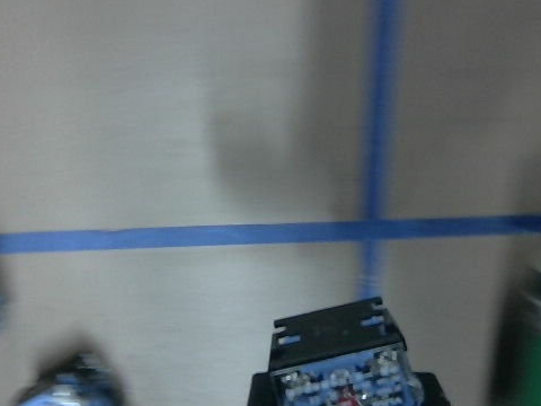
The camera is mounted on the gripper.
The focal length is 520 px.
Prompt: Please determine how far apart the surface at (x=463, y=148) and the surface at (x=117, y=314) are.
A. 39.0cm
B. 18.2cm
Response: B.

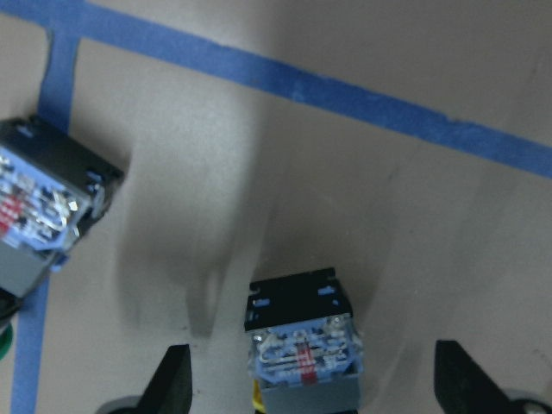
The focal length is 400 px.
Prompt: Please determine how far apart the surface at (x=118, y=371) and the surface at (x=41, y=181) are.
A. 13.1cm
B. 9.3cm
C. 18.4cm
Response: B.

